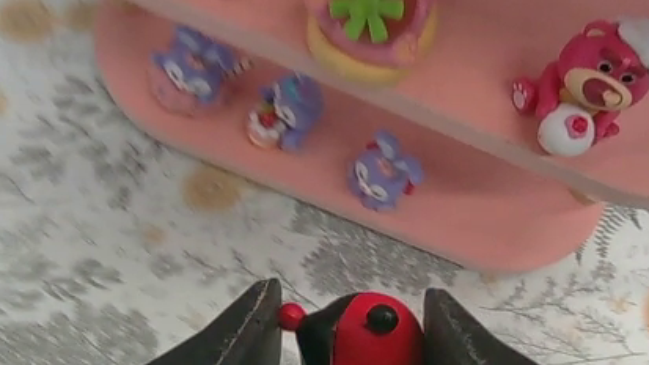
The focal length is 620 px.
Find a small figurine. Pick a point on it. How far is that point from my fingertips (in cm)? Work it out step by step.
Where the fingertips would meet: pixel (352, 300), depth ~ 14.9 cm
Small figurine: pixel (607, 70), depth ~ 23.4 cm
Forward = object depth - fingertip depth = 23.4 - 14.9 = 8.5 cm
Right of the fingertips ~ 9.6 cm
Down from the fingertips ~ -7.7 cm
Straight-line distance = sqrt(forward**2 + right**2 + down**2) = sqrt(8.5**2 + 9.6**2 + (-7.7)**2) = 15.0 cm
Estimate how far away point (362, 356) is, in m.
0.13
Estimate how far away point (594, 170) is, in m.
0.28
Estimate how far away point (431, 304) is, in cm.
13.0
